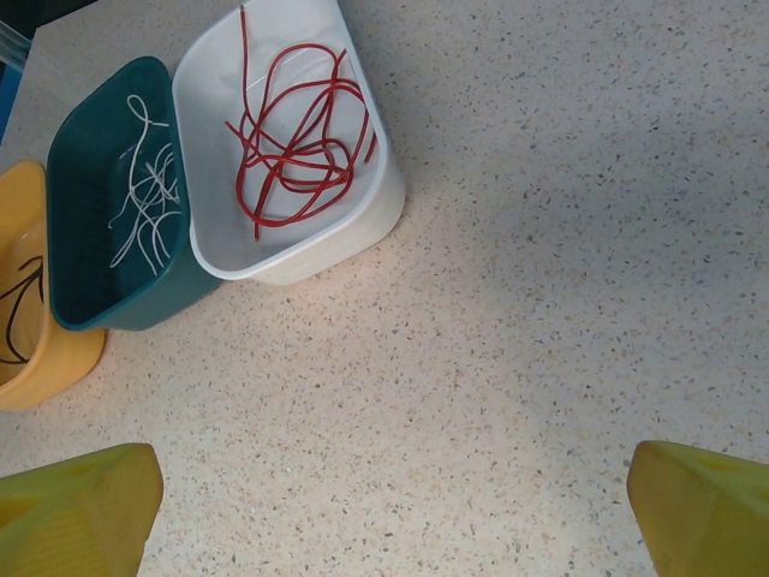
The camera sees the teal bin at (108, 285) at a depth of 44.6 centimetres.
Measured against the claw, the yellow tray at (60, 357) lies left.
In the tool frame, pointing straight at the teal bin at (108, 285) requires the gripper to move down.
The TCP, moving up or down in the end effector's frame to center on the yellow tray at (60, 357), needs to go 15.6 centimetres down.
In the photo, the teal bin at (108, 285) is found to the left of the gripper.
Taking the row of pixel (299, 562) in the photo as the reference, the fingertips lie above it.
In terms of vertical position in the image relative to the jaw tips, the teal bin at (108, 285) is further up.
